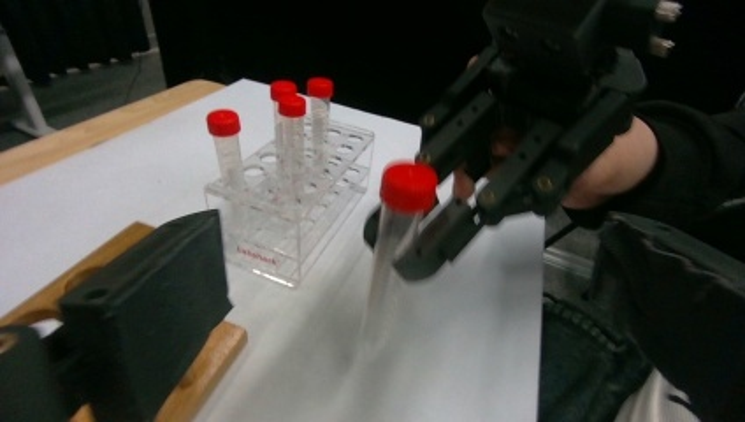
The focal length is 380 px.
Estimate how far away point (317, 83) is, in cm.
32.2
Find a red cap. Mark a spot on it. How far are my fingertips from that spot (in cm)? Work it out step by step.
Where the fingertips would meet: pixel (405, 236), depth ≈ 11.4 cm
Red cap: pixel (410, 178), depth ≈ 14.2 cm
Forward = object depth - fingertip depth = 14.2 - 11.4 = 2.8 cm
Right of the fingertips ≈ 0.4 cm
Down from the fingertips ≈ -2.0 cm
Straight-line distance = sqrt(forward^2 + right^2 + down^2) = sqrt(2.8^2 + 0.4^2 + (-2.0)^2) = 3.5 cm
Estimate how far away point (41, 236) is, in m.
0.319
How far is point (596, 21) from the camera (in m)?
0.139
